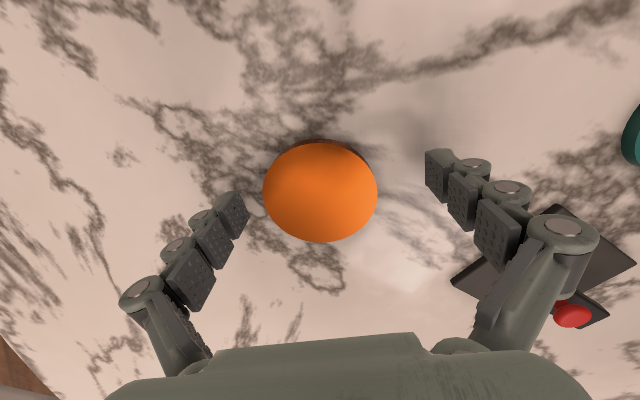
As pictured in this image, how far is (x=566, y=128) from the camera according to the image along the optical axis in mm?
144

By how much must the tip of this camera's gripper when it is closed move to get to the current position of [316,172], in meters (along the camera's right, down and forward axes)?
(-0.008, -0.010, 0.005)

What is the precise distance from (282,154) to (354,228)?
76 millimetres

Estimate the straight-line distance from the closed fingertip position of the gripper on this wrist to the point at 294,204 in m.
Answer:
0.032

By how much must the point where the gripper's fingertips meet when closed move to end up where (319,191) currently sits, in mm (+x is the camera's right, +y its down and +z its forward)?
(-6, 2, 12)

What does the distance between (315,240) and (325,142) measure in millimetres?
78

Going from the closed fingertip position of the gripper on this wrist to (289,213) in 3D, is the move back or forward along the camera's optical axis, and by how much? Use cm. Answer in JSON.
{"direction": "forward", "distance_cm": 2.3}

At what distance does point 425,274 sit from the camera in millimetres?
213

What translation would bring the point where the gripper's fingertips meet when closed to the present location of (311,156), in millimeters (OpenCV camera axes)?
(-11, -19, -1)

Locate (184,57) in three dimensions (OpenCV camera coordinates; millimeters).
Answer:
(-76, -80, 132)

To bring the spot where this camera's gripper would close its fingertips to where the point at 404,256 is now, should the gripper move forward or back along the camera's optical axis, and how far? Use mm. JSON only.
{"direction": "forward", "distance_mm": 54}

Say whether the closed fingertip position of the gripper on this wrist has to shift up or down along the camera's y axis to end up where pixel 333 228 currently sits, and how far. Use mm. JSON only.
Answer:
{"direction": "down", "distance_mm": 30}

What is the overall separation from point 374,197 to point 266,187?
75 millimetres

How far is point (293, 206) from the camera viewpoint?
6.64 inches

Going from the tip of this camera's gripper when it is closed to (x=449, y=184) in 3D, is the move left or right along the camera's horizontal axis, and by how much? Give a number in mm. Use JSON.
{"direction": "right", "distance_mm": 54}

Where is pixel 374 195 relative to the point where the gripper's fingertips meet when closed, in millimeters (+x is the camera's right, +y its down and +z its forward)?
(31, 5, 12)

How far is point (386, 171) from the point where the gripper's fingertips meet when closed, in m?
0.044

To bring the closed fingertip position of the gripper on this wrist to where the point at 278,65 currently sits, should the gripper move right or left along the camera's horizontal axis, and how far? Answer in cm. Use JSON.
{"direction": "left", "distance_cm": 2.9}

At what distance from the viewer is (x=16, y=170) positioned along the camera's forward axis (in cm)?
17.3

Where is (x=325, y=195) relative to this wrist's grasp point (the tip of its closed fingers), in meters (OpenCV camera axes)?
(-0.002, 0.005, 0.013)
